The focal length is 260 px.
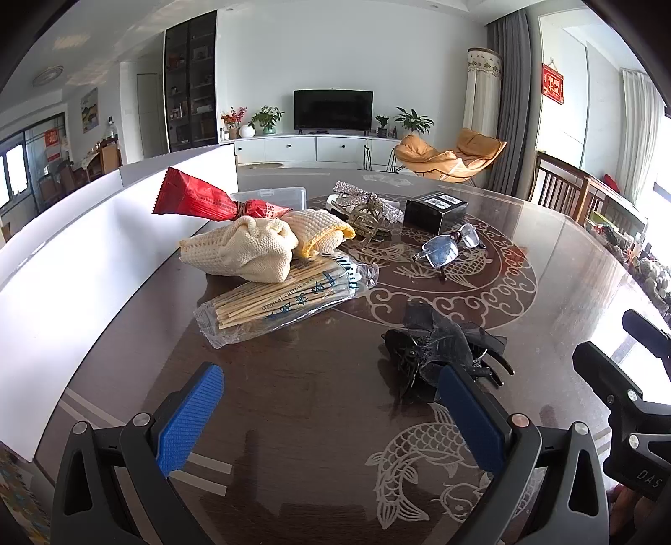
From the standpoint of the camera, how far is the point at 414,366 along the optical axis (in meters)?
0.129

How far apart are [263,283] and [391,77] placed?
10.037ft

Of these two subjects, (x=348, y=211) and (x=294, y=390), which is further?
(x=348, y=211)

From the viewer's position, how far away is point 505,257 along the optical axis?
11.00 inches

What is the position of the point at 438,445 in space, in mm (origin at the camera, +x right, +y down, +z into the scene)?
(60, 86, 115)

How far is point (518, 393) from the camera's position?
0.438 ft

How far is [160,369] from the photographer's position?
14.7 cm

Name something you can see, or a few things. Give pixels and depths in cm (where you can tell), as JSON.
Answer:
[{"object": "cream knitted cloth", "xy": [243, 252], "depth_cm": 16.8}, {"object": "clear plastic container", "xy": [269, 197]}, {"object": "dark brown wooden table", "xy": [566, 268]}]

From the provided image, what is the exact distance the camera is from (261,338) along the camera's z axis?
17.5cm

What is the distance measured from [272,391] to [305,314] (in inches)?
2.27

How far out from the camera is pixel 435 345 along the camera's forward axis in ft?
0.441

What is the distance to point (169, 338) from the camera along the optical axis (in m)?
0.170

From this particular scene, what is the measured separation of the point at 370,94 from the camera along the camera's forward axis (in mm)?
2187

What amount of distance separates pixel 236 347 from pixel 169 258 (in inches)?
6.75

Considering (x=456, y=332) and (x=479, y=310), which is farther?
(x=479, y=310)

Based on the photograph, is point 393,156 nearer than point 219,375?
No

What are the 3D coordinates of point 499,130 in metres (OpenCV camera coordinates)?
(1.777, -1.667, 1.851)

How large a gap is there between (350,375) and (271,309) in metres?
0.071
